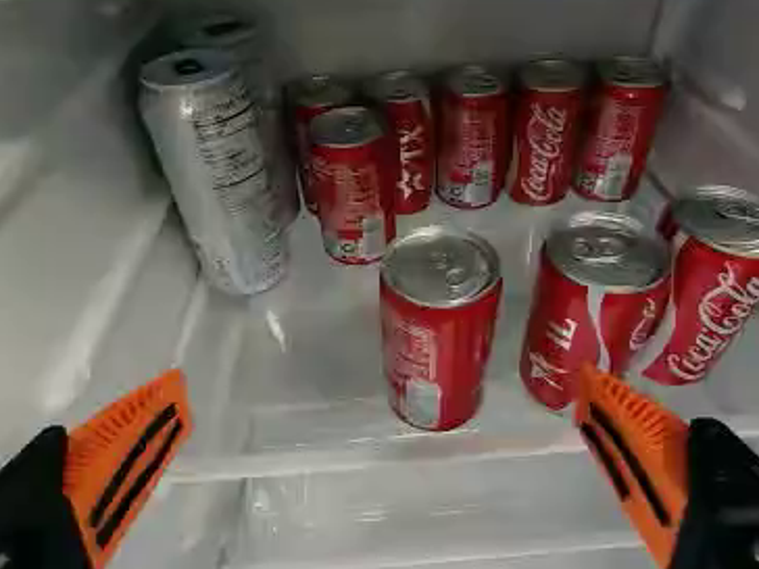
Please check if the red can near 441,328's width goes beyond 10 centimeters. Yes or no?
No.
